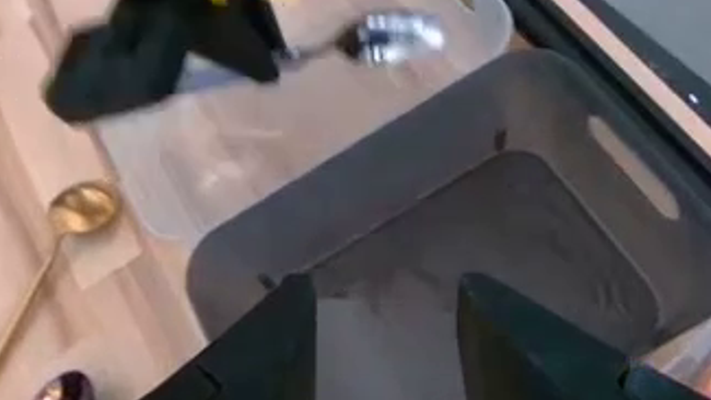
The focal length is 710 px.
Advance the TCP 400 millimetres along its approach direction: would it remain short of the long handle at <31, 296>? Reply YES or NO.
NO.
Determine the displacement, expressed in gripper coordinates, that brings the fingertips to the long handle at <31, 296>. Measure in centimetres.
Left 17.9 centimetres / down 14.9 centimetres / forward 25.5 centimetres.
